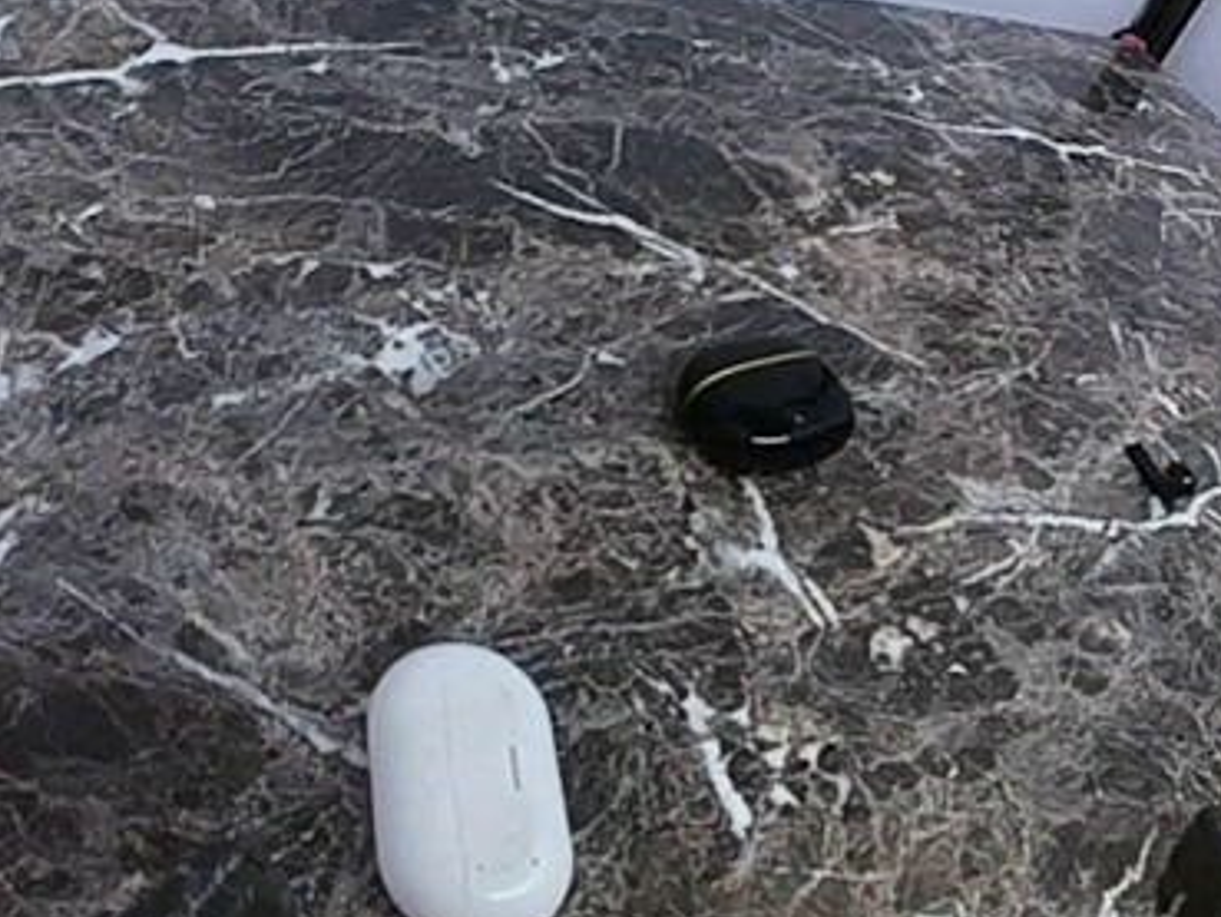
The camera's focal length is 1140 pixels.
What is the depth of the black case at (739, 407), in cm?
35.8
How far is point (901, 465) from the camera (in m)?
0.37
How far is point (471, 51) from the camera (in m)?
0.45
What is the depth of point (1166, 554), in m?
0.39
